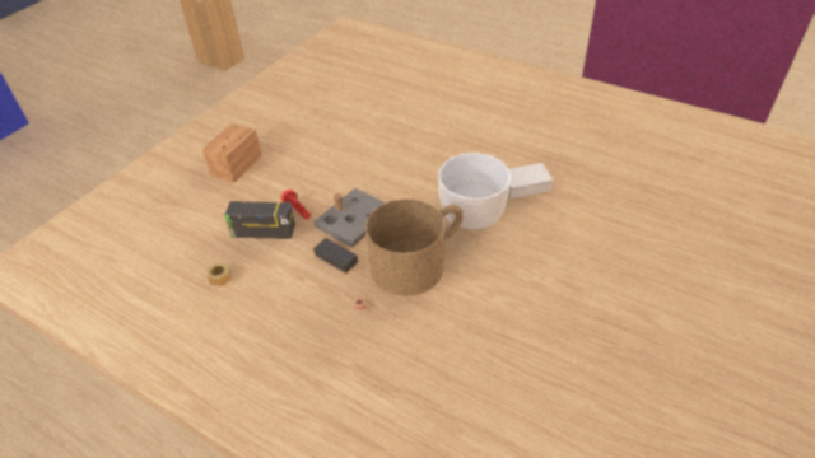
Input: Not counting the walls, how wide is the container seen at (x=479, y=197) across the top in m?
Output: 0.090
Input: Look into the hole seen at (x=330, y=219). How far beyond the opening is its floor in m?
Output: 0.008
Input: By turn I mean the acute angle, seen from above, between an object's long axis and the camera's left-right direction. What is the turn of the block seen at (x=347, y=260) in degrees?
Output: 37
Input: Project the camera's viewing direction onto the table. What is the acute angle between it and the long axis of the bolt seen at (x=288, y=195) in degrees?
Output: 35
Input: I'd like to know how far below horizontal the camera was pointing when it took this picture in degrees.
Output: 45
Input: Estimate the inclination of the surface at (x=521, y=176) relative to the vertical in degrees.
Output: 90
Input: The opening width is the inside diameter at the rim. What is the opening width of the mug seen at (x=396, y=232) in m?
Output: 0.089
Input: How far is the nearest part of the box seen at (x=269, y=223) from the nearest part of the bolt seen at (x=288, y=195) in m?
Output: 0.010
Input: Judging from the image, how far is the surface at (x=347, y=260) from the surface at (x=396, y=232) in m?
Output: 0.073
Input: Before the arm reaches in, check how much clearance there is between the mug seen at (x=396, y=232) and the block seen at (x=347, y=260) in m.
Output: 0.017
